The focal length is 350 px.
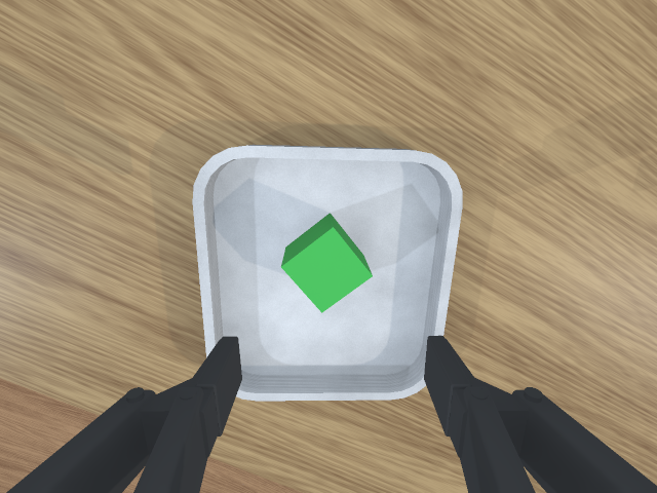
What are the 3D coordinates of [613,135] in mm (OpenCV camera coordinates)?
(179, -70, 219)

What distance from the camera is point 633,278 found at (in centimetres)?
25.0

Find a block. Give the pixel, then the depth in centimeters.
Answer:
(325,263), 19.4 centimeters

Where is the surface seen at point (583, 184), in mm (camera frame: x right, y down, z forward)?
(167, -41, 227)

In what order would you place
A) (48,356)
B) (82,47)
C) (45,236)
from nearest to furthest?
(82,47) < (45,236) < (48,356)

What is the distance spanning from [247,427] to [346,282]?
164 mm

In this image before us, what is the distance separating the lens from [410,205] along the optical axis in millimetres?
224

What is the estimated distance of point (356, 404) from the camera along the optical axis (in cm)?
27.3

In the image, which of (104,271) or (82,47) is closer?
(82,47)

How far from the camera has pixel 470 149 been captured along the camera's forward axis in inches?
8.56

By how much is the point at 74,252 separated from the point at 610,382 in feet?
1.339

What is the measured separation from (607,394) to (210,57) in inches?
14.94

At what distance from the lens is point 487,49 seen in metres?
0.201

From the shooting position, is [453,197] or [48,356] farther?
[48,356]

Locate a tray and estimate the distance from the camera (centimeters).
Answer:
[277,314], 24.3 centimeters

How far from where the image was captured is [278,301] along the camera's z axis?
0.240 metres

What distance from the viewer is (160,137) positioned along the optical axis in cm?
20.8

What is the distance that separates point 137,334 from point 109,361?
32mm

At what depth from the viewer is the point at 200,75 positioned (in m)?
0.198
